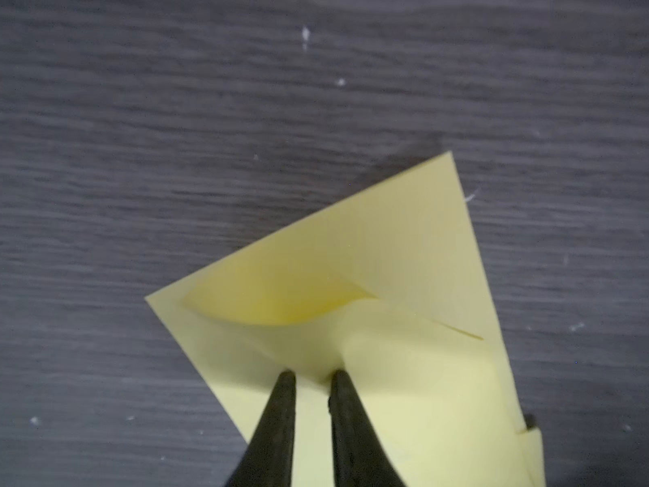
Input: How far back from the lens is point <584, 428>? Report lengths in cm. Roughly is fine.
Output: Estimated at 11 cm.
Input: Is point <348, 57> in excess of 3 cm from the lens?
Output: yes
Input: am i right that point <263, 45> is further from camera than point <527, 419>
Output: no
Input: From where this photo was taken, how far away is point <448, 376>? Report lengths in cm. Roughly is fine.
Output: Looks like 10 cm.
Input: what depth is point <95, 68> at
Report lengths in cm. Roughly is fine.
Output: It's roughly 6 cm from the lens.
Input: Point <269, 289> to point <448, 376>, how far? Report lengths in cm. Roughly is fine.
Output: Around 7 cm.
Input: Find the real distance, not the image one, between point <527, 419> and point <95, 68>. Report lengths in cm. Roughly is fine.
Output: The distance is about 17 cm.
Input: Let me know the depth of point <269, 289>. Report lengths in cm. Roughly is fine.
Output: That's 8 cm.
